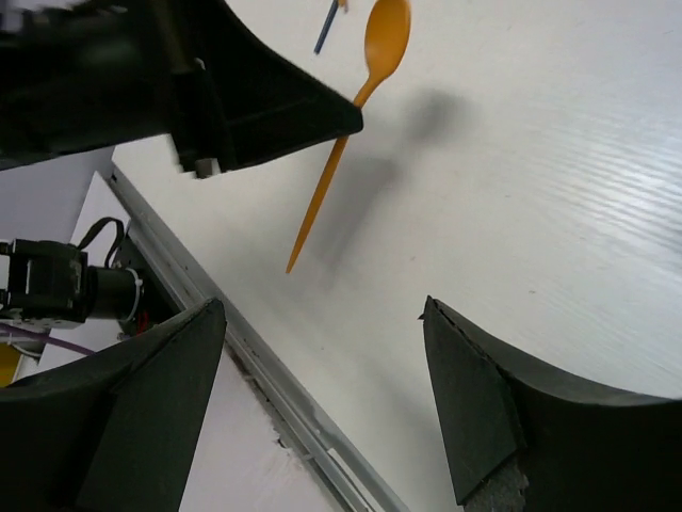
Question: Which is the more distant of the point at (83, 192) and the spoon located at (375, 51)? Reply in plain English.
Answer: Depth comparison of the point at (83, 192) and the spoon located at (375, 51): the farther is the point at (83, 192).

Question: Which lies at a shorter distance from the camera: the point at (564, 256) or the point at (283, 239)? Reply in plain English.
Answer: Between the point at (564, 256) and the point at (283, 239), the one closer to the camera is the point at (564, 256).

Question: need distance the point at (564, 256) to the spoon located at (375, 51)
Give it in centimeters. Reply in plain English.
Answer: The real-world distance between the point at (564, 256) and the spoon located at (375, 51) is approximately 15.2 cm.

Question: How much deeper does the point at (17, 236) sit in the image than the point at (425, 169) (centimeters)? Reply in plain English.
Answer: The extra depth of the point at (17, 236) over the point at (425, 169) is 39.0 cm.

